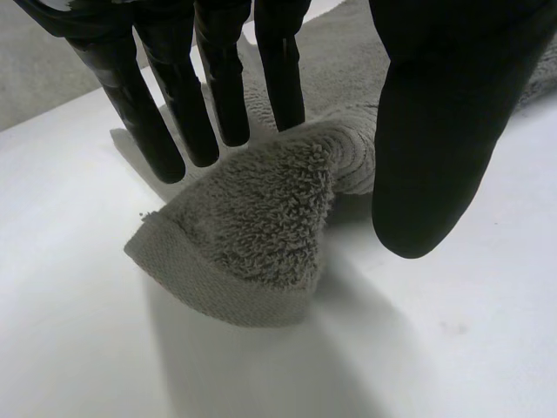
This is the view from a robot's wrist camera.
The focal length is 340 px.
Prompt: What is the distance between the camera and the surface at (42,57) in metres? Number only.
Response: 0.563

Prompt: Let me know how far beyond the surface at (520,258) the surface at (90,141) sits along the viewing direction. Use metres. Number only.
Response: 0.227

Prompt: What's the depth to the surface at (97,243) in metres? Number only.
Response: 0.250

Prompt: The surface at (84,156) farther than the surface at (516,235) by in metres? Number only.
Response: 0.184

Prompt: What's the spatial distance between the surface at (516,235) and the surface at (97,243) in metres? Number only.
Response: 0.275

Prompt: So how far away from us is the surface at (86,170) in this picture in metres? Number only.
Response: 0.347

